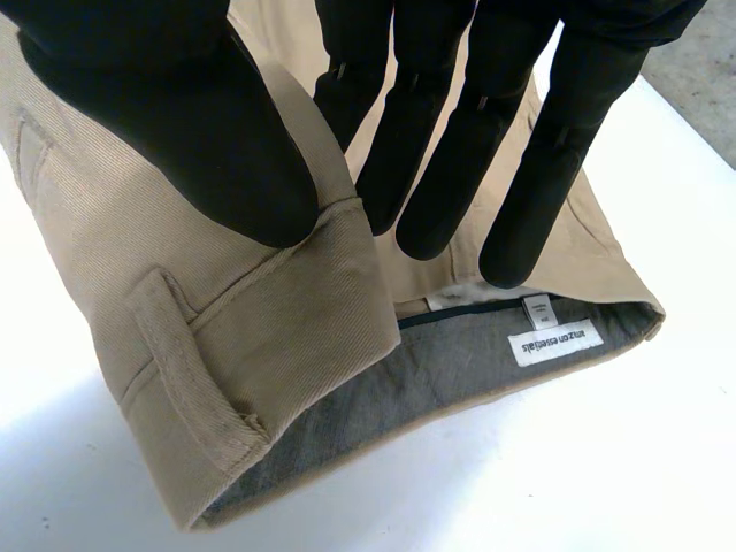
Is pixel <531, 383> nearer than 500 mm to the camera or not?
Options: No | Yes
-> Yes
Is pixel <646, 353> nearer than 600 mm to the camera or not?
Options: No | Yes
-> Yes
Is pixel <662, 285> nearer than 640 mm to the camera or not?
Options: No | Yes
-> Yes
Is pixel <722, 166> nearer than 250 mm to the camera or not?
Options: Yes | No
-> No
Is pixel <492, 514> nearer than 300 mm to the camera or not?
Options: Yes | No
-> Yes
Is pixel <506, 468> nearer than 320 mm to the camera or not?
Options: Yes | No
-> Yes
